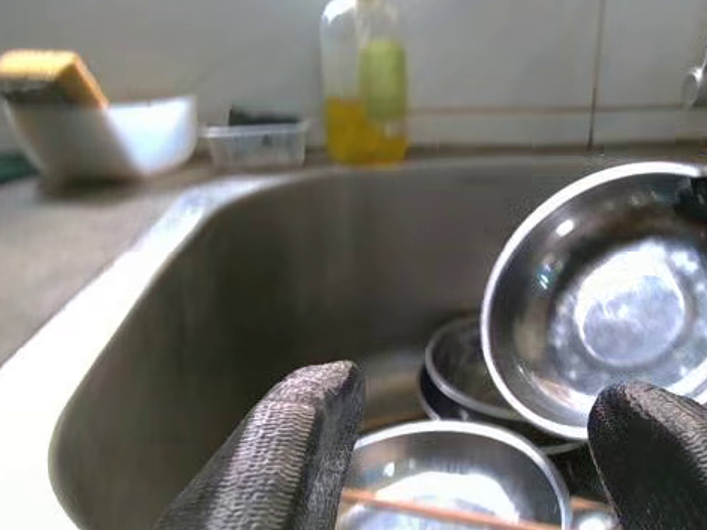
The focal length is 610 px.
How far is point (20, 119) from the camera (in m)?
0.431
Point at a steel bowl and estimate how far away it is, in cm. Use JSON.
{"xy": [610, 289], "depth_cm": 36.1}
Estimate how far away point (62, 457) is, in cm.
16.8
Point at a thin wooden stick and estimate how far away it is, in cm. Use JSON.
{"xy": [530, 529], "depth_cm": 34.5}
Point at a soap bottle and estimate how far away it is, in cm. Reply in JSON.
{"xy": [364, 54], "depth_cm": 48.0}
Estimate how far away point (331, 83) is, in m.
0.497
